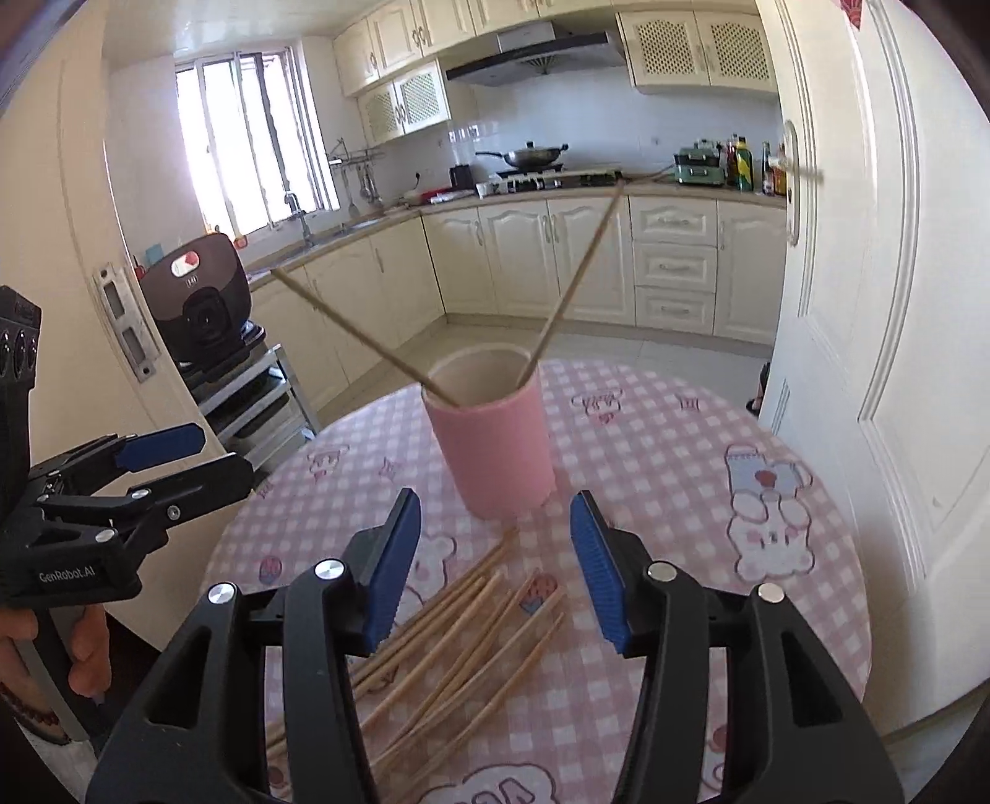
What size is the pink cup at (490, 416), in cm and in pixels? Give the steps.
True size ≈ 13.0 cm
Edge pixels: (467, 348), (524, 512)
Size in pixels = sqrt((524 - 467)^2 + (512 - 348)^2) = 174 px
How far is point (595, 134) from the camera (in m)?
1.721
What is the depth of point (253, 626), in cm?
5.9
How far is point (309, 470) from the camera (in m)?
0.373
